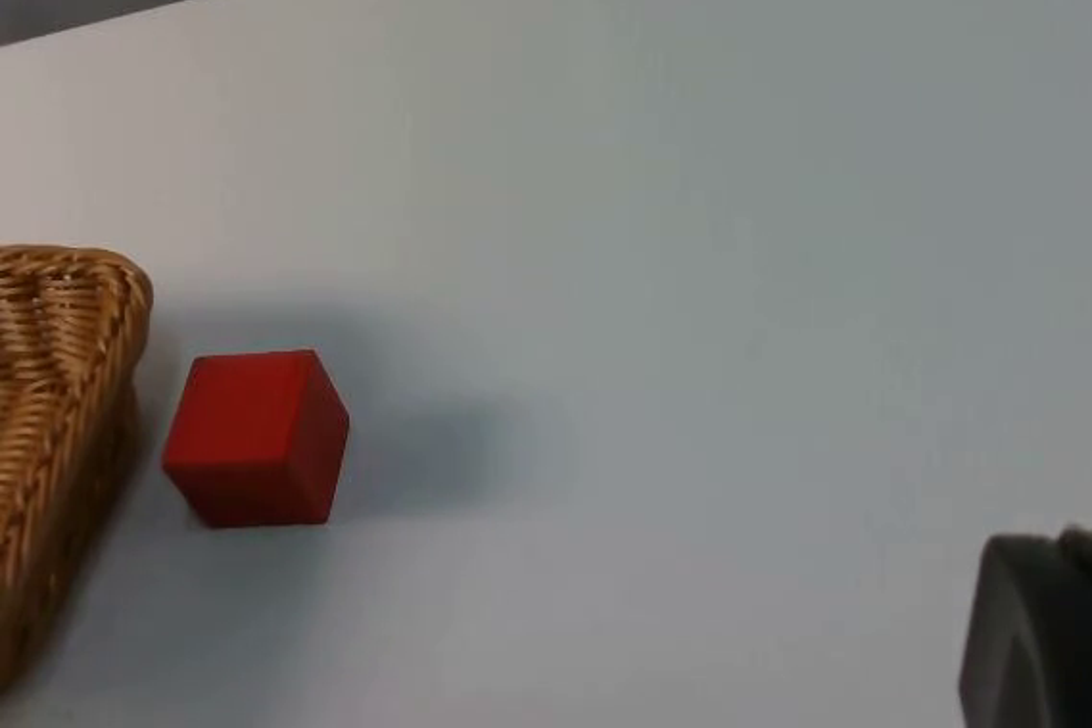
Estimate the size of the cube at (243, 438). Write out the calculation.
Actual size ≈ 6.9 cm
Edge pixels: (167, 438), (346, 438)
Size in the image = 346 - 167 = 179 px
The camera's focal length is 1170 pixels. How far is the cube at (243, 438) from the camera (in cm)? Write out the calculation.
Distance = focal length * actual size / size in the image = 1170 * 6.9 / 179 = 45.1 cm
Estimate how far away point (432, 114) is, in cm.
61.8
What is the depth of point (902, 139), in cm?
55.6
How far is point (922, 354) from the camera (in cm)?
47.2
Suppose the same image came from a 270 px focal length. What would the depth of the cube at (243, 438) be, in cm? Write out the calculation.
Distance = focal length * actual size / size in the image = 270 * 6.9 / 179 = 10.4 cm
